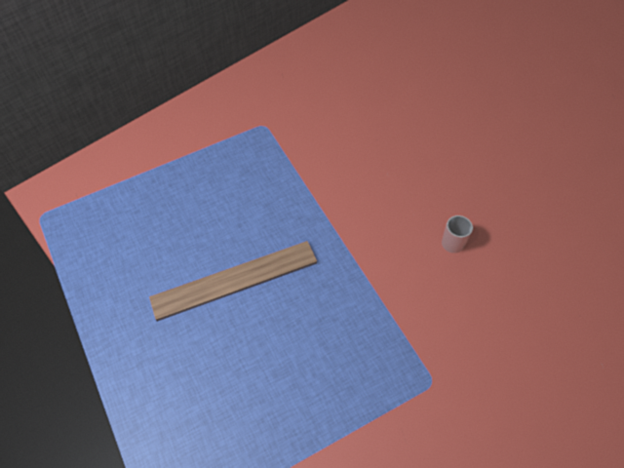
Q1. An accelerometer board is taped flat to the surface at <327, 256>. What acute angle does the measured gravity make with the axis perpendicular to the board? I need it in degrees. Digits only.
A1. 0

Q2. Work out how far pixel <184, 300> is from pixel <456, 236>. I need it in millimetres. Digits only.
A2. 345

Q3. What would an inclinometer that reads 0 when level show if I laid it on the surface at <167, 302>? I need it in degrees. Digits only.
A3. 0

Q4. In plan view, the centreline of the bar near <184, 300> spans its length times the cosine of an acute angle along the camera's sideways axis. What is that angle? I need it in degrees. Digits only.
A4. 22

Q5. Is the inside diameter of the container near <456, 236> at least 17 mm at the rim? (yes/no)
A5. yes

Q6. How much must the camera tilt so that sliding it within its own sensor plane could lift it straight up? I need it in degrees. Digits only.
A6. 59

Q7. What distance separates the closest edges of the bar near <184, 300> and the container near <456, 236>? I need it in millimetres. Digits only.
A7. 166

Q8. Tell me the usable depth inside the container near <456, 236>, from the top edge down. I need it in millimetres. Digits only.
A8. 39

